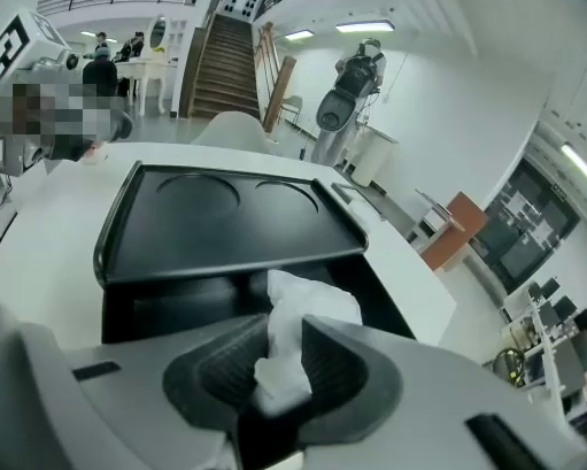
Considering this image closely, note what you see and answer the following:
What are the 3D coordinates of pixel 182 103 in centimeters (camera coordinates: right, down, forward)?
(-167.6, -199.6, 195.6)

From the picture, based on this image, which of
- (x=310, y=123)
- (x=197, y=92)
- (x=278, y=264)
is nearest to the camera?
(x=278, y=264)

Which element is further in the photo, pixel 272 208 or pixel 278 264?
pixel 272 208

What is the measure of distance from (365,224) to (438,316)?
10.20 inches

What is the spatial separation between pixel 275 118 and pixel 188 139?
170.5 cm

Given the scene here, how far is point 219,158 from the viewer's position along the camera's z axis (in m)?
0.382

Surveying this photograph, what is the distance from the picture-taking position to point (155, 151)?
1.017 feet

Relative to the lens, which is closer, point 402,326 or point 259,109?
point 402,326

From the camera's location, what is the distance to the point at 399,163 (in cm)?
228.4

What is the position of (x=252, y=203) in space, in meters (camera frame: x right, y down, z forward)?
(-0.043, -0.033, 0.177)

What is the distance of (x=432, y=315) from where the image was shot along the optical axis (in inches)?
10.83

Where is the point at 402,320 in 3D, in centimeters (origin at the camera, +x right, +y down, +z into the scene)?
(11.6, 9.0, 15.8)

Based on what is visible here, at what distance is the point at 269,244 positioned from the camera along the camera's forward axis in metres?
0.147

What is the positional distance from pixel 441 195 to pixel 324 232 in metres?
2.617

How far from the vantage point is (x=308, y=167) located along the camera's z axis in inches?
21.68

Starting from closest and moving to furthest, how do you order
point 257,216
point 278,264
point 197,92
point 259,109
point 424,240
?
point 278,264, point 257,216, point 424,240, point 197,92, point 259,109

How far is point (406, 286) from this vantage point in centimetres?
30.8

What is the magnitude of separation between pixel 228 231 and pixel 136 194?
0.095m

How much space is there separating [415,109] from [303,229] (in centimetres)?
304.4

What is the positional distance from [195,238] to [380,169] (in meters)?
3.034

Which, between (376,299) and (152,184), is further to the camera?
(376,299)

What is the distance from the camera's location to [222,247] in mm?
126

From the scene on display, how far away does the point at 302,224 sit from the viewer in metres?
0.185
